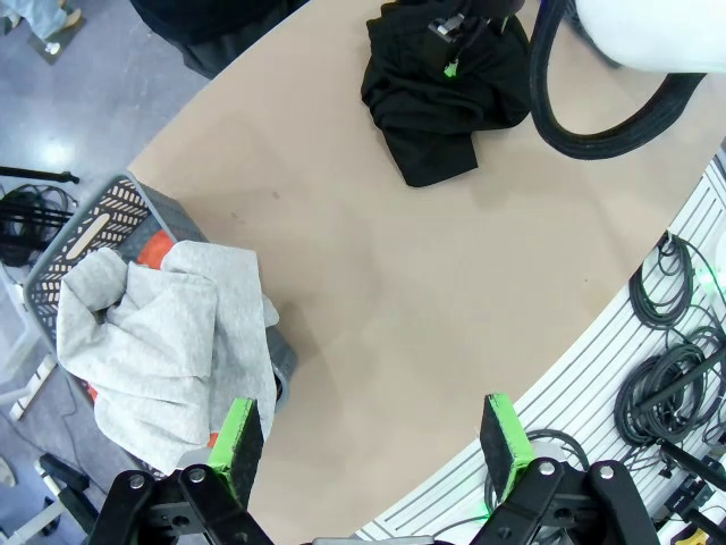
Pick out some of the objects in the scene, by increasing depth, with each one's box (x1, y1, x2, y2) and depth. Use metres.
- light gray cloth: [57, 242, 279, 473]; 0.323 m
- orange cloth: [136, 230, 174, 270]; 0.445 m
- gray laundry basket: [24, 174, 297, 410]; 0.447 m
- black folded cloth: [362, 0, 530, 187]; 0.460 m
- coiled black cable: [614, 344, 719, 446]; 0.608 m
- coiled black cable: [628, 235, 694, 330]; 0.624 m
- coiled black cable: [484, 428, 590, 513]; 0.635 m
- coiled black cable: [0, 184, 77, 267]; 1.389 m

